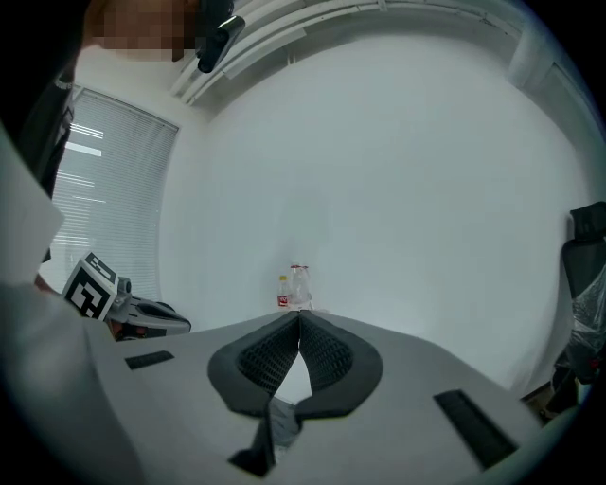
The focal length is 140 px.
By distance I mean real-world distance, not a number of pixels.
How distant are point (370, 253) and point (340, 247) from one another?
110 mm

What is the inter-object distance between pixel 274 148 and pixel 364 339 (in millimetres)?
840

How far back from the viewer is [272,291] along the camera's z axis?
62.7cm

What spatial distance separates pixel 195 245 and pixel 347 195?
1.089m

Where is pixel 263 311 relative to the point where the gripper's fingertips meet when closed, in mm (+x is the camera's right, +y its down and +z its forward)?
(-181, 291, 539)

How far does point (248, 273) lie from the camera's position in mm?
689

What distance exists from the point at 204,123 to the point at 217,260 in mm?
1581

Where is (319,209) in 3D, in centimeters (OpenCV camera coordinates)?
(6.8, -12.2, 55.6)

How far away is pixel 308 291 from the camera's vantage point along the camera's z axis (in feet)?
1.828

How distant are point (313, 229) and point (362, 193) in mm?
228

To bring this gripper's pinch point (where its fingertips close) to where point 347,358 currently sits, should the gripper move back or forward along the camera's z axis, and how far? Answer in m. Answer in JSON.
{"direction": "back", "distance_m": 0.049}

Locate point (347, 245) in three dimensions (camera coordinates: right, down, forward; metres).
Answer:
(0.166, 0.019, 0.506)

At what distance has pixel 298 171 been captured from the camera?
23.83 inches

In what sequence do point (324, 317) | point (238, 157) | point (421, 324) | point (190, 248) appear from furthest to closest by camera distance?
point (190, 248) > point (238, 157) > point (421, 324) > point (324, 317)

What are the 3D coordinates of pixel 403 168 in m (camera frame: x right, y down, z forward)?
(0.371, -0.265, 0.428)

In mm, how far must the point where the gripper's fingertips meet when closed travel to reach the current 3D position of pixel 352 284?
442

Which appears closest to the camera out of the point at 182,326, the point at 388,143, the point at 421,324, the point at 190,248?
the point at 182,326

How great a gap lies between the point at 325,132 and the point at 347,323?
0.734 meters

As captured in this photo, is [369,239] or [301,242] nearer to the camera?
[369,239]

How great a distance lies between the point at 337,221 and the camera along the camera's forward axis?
1.719ft

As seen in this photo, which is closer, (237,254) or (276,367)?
(276,367)

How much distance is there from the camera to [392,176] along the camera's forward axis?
1.461 ft

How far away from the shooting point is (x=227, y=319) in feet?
2.439

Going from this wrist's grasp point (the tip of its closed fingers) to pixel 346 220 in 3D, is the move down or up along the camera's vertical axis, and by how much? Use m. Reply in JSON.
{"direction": "up", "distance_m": 0.128}

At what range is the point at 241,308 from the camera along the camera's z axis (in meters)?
0.699

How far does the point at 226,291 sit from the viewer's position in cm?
75.2

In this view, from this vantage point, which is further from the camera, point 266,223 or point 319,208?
point 266,223
